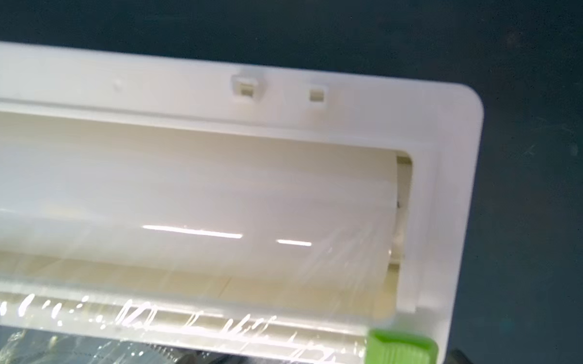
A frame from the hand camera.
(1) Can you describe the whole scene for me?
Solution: A white plastic dispenser with a rounded corner lies against a dark blue-green surface, running off the left side of the photo. A pale, shiny roll shows through its opening, and clear, crinkled film catches the light along the lower edge. A bright green piece sits at the dispenser's lower right corner.
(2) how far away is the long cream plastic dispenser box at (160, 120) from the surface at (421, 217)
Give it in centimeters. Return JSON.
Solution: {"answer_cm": 9.2}
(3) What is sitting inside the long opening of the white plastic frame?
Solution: A pale, shiny roll
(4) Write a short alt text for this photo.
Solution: A white plastic dispenser with a roll of clear film and a green piece at one corner, against a dark surface.
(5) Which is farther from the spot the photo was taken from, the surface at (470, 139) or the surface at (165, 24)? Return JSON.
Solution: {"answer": "surface at (165, 24)"}
